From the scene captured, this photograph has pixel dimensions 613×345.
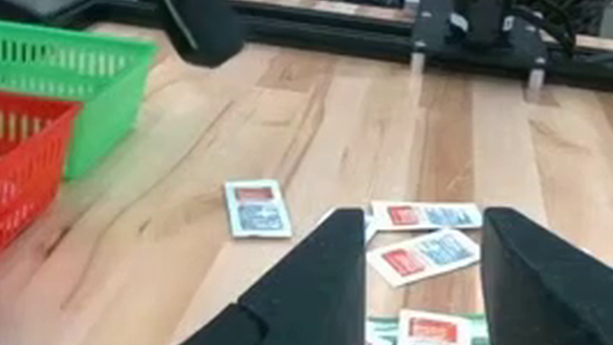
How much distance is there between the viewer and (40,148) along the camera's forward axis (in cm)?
37.6

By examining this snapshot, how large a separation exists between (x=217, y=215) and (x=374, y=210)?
9.0cm

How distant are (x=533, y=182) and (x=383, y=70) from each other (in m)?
0.218

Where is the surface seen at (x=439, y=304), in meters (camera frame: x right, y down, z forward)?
(0.065, 0.064, 0.363)

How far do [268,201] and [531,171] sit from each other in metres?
0.184

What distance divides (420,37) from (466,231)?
0.294 m

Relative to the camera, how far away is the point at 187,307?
352 millimetres

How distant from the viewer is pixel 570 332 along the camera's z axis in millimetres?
73

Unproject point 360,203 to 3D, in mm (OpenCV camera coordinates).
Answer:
(33, 18, 447)

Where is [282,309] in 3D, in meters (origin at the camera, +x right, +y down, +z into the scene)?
(-0.002, 0.013, 0.075)

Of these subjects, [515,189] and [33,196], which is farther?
[515,189]

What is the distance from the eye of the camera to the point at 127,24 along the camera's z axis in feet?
2.381

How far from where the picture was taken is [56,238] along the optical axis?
1.290 feet

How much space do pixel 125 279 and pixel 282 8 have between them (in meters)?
0.453

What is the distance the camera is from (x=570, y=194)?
1.554 ft

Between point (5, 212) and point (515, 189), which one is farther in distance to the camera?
point (515, 189)

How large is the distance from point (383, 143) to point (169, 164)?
0.488 feet

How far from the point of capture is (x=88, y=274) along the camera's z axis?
0.369 m

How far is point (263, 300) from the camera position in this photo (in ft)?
0.251

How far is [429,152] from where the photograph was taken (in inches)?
20.22
